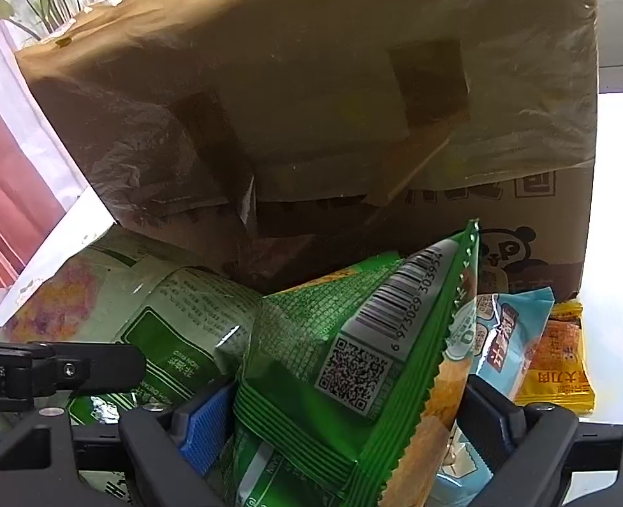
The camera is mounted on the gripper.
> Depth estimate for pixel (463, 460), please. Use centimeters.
About 17.0 centimeters.
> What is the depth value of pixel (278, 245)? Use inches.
Depth: 10.4 inches.
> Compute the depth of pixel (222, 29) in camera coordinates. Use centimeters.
It's roughly 18.1 centimeters from the lens.
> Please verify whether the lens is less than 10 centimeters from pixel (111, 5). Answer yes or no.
no
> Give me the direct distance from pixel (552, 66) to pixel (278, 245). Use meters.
Looks like 0.169 meters.
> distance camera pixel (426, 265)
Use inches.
About 4.1 inches from the camera.
